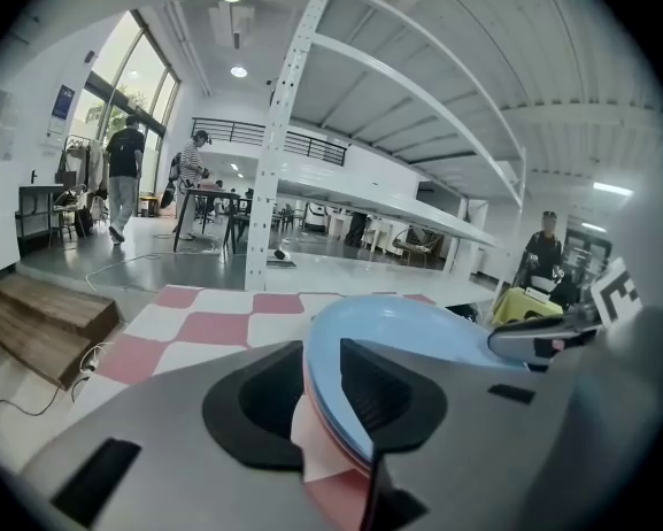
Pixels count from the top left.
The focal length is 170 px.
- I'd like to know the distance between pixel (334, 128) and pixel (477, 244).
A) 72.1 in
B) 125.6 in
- A
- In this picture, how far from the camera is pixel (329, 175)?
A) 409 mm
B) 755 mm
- A
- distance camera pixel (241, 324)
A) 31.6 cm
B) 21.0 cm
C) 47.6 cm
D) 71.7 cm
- B
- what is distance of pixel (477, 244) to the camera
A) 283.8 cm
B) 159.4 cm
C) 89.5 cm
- B
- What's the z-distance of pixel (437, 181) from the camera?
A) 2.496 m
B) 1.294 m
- B
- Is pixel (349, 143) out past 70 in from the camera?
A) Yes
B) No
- B
